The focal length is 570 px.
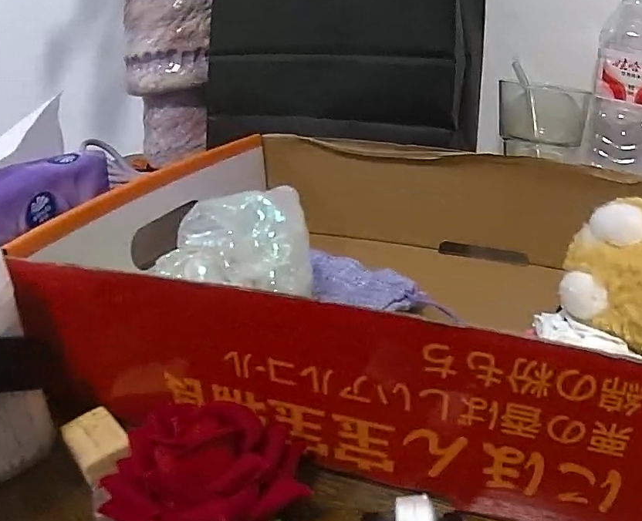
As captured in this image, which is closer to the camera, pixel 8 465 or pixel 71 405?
pixel 8 465

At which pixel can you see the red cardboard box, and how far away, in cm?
(484, 420), 14.4 cm

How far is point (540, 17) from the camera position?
0.496m

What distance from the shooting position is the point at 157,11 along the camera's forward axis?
55.9 centimetres

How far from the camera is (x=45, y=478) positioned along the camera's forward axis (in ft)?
0.617

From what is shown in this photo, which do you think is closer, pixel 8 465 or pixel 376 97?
pixel 8 465

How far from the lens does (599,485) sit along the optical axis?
13.6 centimetres

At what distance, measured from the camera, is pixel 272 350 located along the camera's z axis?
163 mm

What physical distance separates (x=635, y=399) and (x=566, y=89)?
0.459 m

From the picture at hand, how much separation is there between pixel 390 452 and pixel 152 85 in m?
0.534

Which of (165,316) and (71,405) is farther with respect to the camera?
(71,405)

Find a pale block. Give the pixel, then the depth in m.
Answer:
(96,442), 0.189 m

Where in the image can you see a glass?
[544, 113]

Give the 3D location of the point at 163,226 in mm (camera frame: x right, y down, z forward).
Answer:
(-87, -21, 308)

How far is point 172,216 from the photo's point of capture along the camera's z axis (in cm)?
31.5

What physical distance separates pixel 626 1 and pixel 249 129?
368mm

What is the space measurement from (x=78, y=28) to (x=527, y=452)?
888 millimetres

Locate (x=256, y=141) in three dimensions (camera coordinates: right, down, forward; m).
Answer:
(-0.045, -0.082, 0.385)

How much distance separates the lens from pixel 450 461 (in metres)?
0.154

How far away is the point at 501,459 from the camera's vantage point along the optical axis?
5.77 inches
